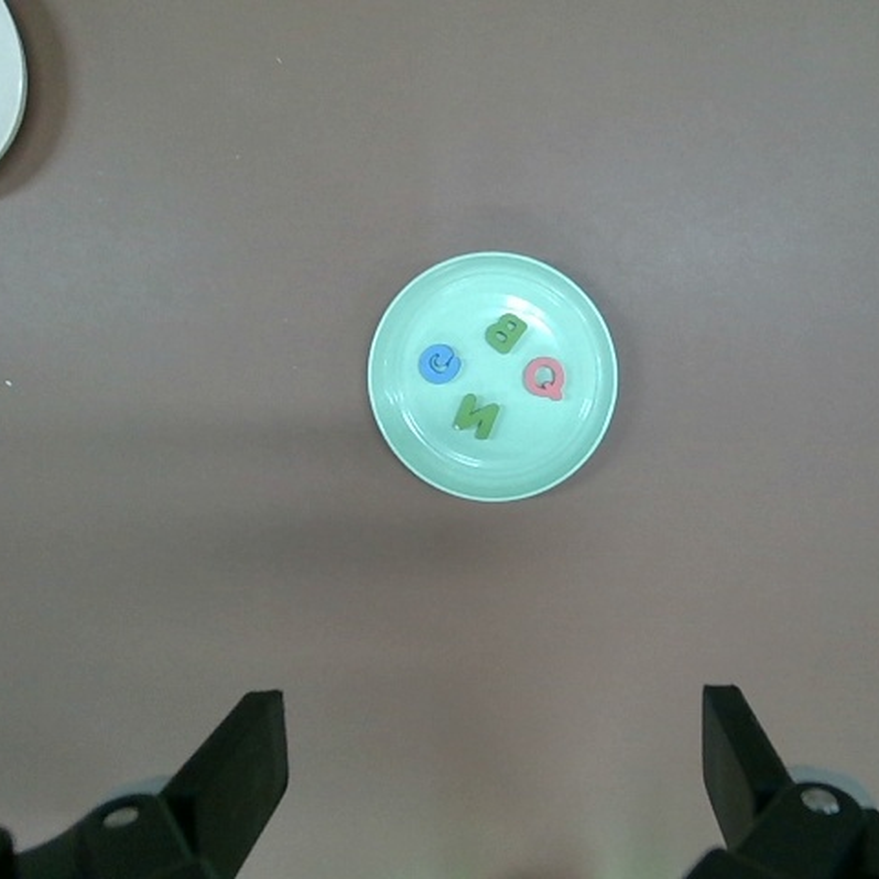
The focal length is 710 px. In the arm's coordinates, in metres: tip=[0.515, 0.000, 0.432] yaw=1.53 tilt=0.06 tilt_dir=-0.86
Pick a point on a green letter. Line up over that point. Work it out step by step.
Green letter: at (469, 416)
Where the gripper would land: (544, 434)
Gap right in the image ≈ -0.061 m
Gap up in the image ≈ 0.016 m
Image right, in the arm's axes = (cos(yaw), sin(yaw)) = (cos(1.53), sin(1.53)) = (0.041, 0.999)
Image up, in the arm's axes = (-sin(yaw), cos(yaw)) = (-0.999, 0.041)
Move = gap right · image right + gap up · image up = -0.061 · (0.041, 0.999) + 0.016 · (-0.999, 0.041) = (-0.018, -0.060) m
Target = tip + move = (0.515, 0.000) + (-0.018, -0.060) = (0.497, -0.060) m
Distance to move = √((-0.018)² + (-0.060)²) = 0.063 m
Already lined up (within 0.02 m)? 0.063 ≥ 0.02, so no
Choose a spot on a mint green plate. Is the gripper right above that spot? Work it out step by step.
Mint green plate: at (493, 365)
Where the gripper would land: (544, 434)
Gap right in the image ≈ -0.041 m
Gap up in the image ≈ 0.057 m
Image right, in the arm's axes = (cos(yaw), sin(yaw)) = (cos(1.53), sin(1.53)) = (0.041, 0.999)
Image up, in the arm's axes = (-sin(yaw), cos(yaw)) = (-0.999, 0.041)
Move = gap right · image right + gap up · image up = -0.041 · (0.041, 0.999) + 0.057 · (-0.999, 0.041) = (-0.059, -0.039) m
Target = tip + move = (0.515, 0.000) + (-0.059, -0.039) = (0.456, -0.039) m
Distance to move = √((-0.059)² + (-0.039)²) = 0.071 m
Lined up (within 0.02 m)? 0.071 ≥ 0.02, so no
